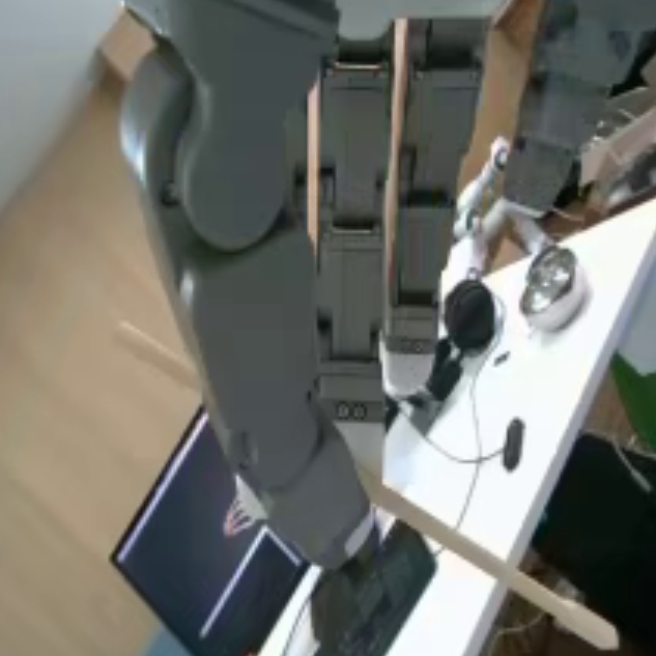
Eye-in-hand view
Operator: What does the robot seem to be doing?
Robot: Holding a long wooden stick
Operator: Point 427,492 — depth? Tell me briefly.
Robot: Looks like 0.76 metres.
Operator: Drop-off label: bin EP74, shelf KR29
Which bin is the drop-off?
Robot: The drop-off bin is EP74.
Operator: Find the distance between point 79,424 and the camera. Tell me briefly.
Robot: Roughly 2.39 metres from the viewpoint.
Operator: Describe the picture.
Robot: A grey robotic hand holds a long wooden stick above a white desk with a screen, a keyboard, cables and a white lamp-like object.
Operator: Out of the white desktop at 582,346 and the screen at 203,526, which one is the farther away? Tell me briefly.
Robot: The screen is further.
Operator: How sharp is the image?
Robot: Somewhat blurry and low-resolution
